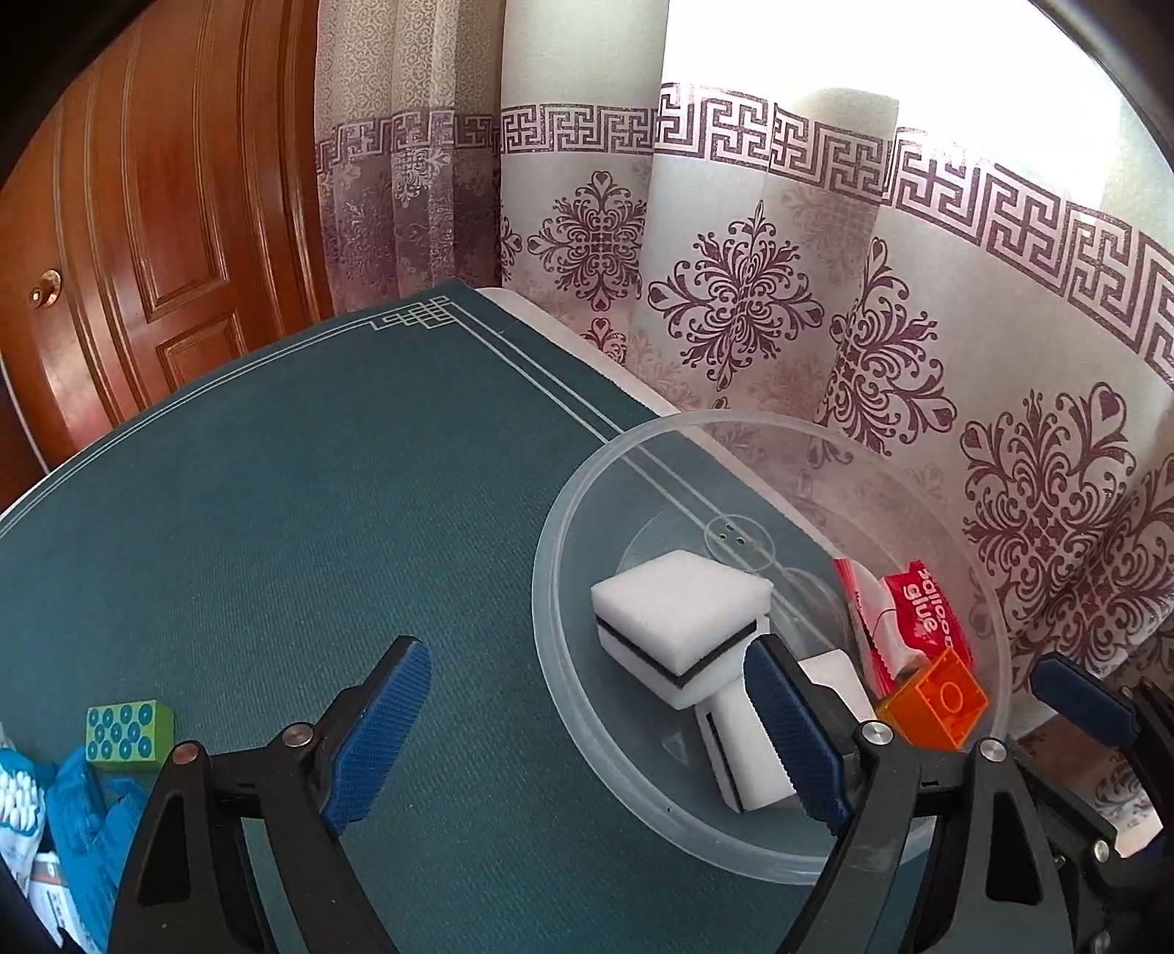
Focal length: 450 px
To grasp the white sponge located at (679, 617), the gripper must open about 58 millimeters.
